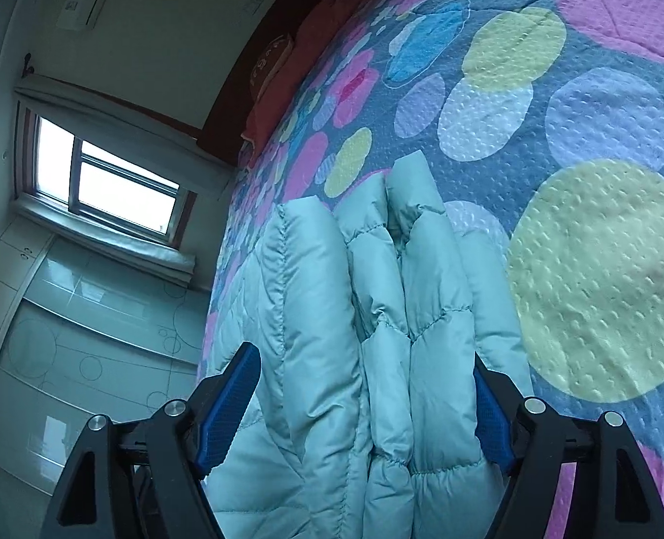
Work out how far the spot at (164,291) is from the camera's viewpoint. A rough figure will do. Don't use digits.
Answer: Two hundred thirty-nine centimetres
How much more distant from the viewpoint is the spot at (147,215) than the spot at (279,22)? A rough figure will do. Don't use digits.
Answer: One hundred two centimetres
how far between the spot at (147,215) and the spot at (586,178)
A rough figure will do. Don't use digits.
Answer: Two hundred seventy-eight centimetres
